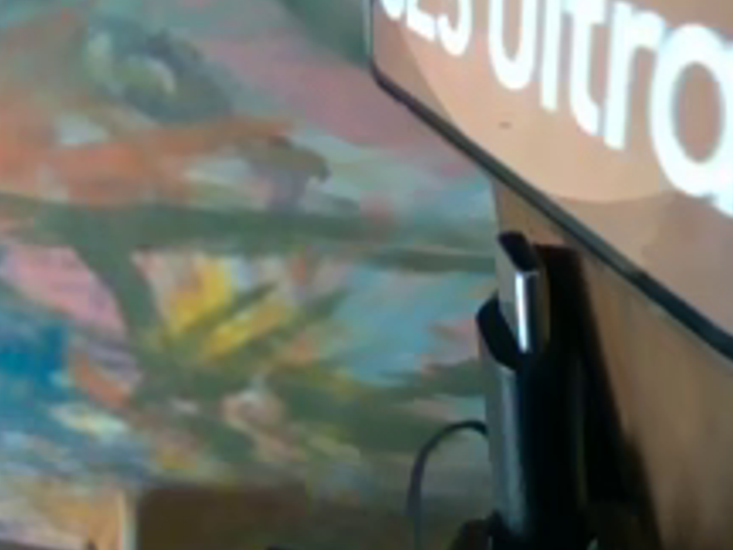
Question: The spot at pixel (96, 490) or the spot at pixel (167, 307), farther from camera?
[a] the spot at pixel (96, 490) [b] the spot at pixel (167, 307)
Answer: [a] the spot at pixel (96, 490)

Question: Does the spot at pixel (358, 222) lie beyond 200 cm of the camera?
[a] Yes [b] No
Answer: [b] No

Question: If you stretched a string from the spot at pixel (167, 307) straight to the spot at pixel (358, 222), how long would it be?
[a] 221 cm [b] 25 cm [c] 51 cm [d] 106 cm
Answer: [b] 25 cm

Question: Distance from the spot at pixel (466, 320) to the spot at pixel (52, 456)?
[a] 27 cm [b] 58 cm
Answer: [b] 58 cm

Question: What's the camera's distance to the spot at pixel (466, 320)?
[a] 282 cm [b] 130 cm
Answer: [b] 130 cm

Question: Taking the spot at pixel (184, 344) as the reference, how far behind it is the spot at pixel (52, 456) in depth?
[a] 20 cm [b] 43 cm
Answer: [a] 20 cm

